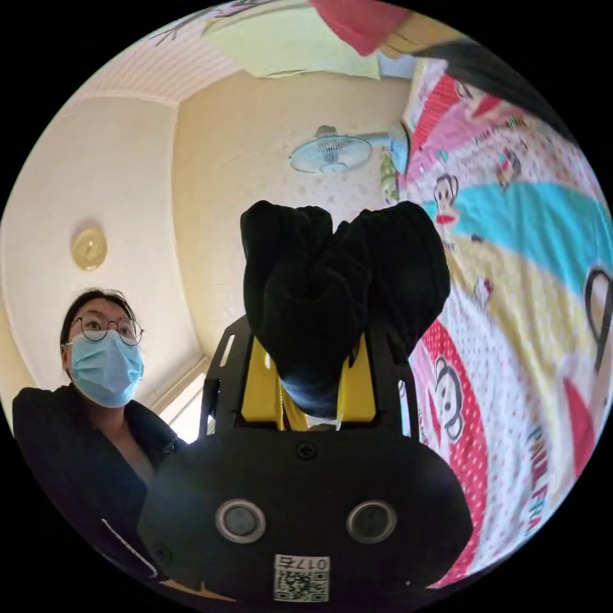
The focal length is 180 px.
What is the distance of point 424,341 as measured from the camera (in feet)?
1.47
